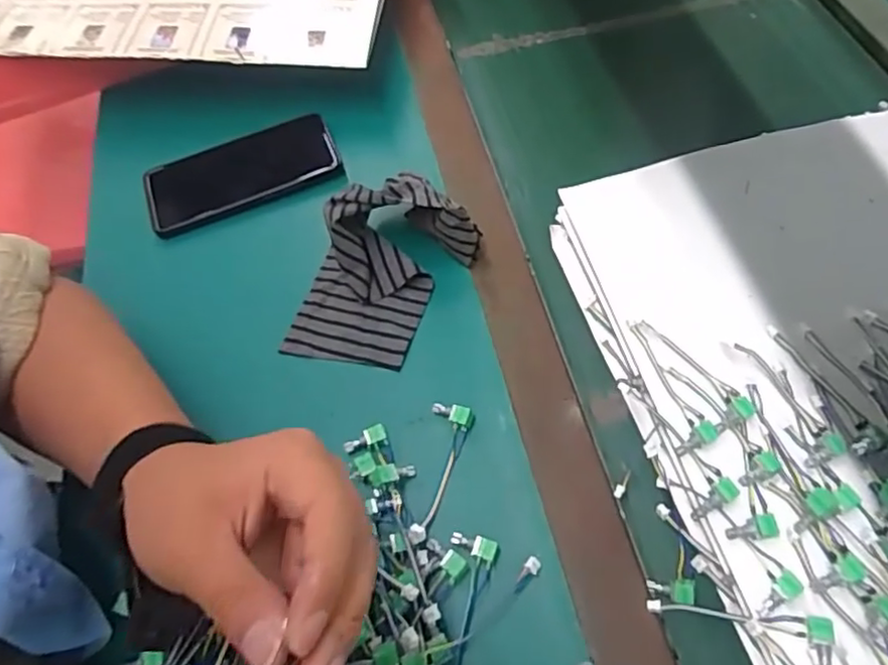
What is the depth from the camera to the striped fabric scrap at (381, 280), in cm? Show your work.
Edges: (420, 176), (361, 364)
Physical size parallel to the image plane: about 14.5 cm
Apparent size = sqrt((420 - 361)^2 + (364 - 176)^2) = 197 px
Focal length: about 650 px
Depth = focal length * physical size / apparent size = 650 * 14.5 / 197 = 47.8 cm
